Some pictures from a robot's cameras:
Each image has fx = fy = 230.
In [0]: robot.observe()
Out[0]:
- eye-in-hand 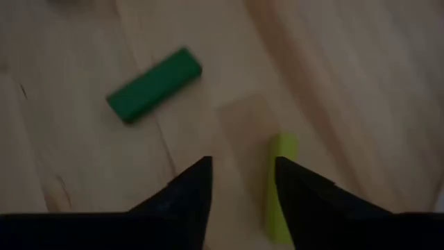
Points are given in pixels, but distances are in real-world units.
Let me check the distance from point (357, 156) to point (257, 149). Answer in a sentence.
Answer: That's roughly 87 mm.
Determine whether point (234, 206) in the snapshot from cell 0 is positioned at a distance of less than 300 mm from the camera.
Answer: Yes
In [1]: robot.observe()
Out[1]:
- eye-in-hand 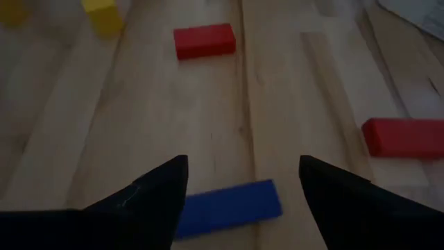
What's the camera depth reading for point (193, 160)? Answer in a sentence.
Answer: The camera is 183 mm from point (193, 160).
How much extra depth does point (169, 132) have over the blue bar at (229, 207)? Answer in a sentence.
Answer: Point (169, 132) is farther by 45 mm.
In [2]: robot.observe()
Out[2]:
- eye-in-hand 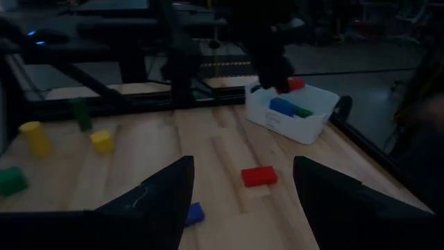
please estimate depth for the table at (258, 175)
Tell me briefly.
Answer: Roughly 398 mm.
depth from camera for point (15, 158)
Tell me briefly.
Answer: Around 423 mm.
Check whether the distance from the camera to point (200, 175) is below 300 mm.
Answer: No
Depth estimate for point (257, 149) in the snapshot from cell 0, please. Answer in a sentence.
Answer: I'd estimate 183 mm.
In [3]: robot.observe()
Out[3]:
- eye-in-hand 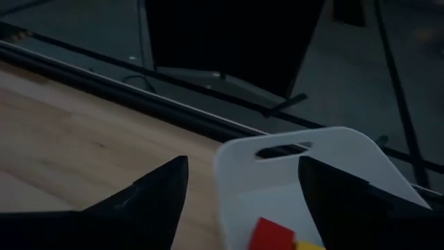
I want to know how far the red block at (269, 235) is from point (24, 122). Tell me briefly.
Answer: Looks like 304 mm.
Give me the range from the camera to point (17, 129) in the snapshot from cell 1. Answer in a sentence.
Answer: The depth is 197 mm.
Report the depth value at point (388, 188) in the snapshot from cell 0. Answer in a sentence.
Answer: The camera is 188 mm from point (388, 188) in the snapshot from cell 0.
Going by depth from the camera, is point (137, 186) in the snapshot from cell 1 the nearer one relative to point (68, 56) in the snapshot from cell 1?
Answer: Yes
